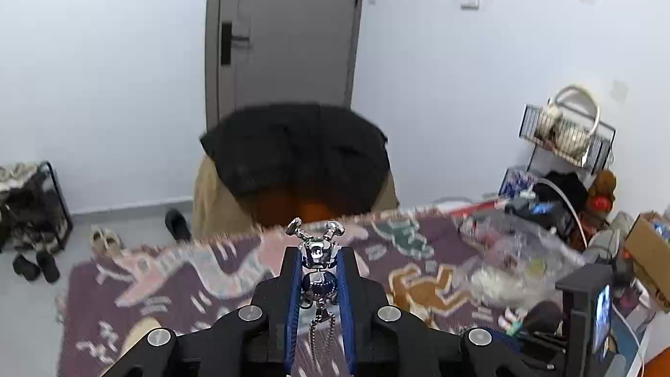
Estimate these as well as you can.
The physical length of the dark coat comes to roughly 48.9 cm.
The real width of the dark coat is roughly 23.6 cm.
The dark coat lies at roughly 73.3 cm from the camera.
